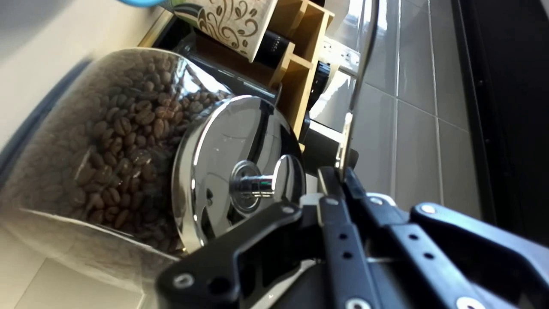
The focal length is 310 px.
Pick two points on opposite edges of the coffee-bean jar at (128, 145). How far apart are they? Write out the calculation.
Actual span ≈ 15.6 cm
Edges: (71, 266), (173, 53)
Span in the image = √((173 - 71)² + (266 - 53)²) = 236 px
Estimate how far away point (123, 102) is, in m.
0.192
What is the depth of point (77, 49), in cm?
22.4
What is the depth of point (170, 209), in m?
0.185
